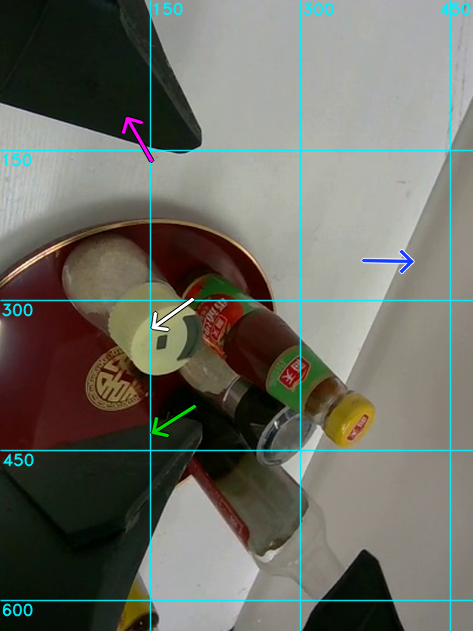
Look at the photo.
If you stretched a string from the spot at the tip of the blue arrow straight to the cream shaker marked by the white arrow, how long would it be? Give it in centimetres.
About 44.8 centimetres

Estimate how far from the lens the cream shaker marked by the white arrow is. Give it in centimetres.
About 25.7 centimetres

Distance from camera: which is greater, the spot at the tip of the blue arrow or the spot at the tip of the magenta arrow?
The spot at the tip of the blue arrow

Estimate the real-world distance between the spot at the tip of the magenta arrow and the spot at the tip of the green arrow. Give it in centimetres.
About 9.0 centimetres

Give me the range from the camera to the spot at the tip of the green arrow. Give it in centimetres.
About 13.7 centimetres

